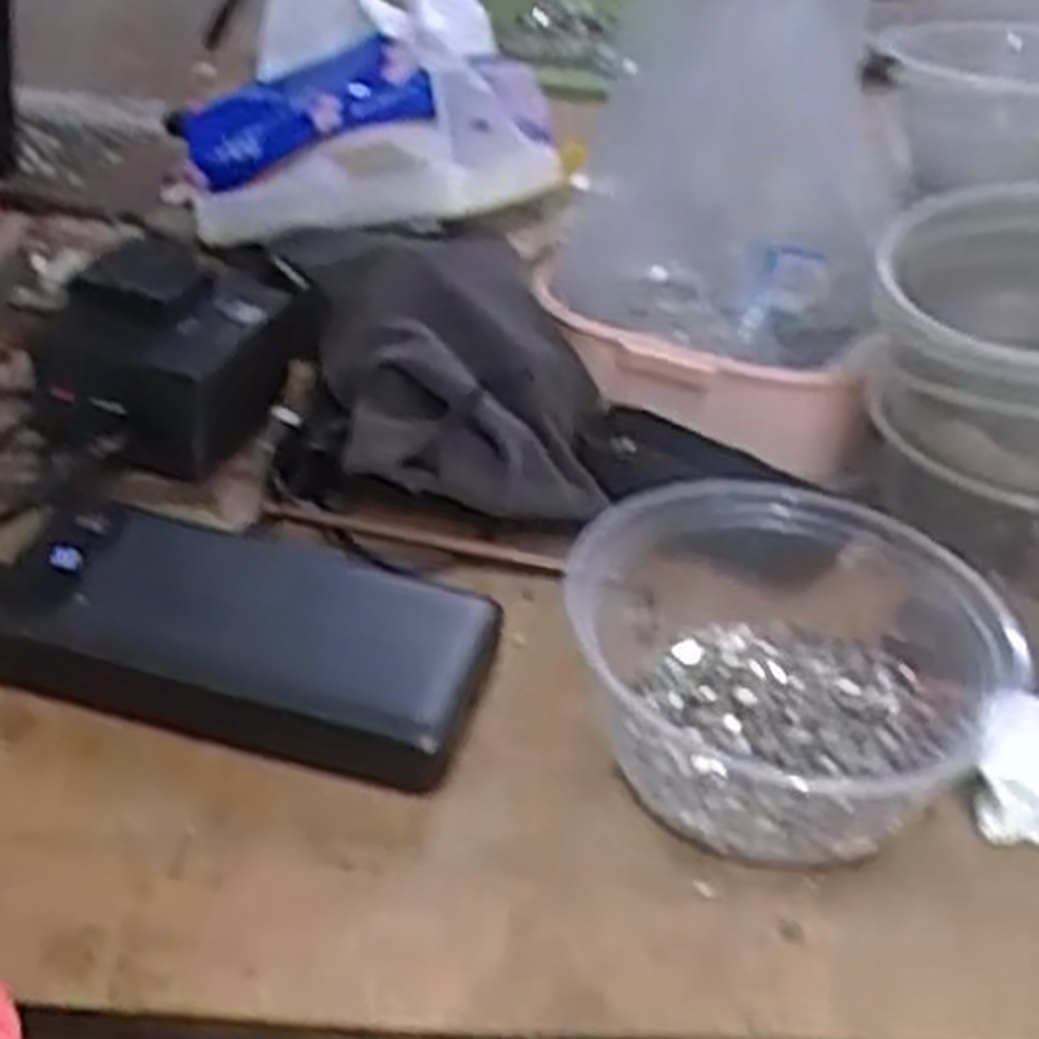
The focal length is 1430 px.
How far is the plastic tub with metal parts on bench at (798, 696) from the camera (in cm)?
45.5
